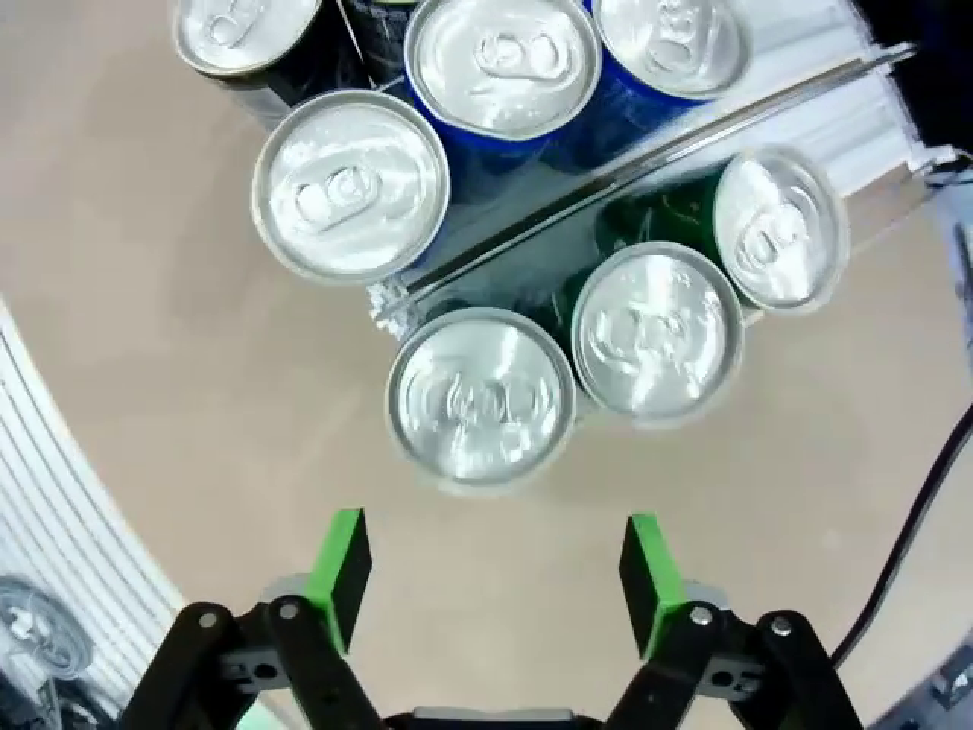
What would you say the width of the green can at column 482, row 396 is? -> ~5.0 centimetres
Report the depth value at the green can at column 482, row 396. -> ~14.8 centimetres
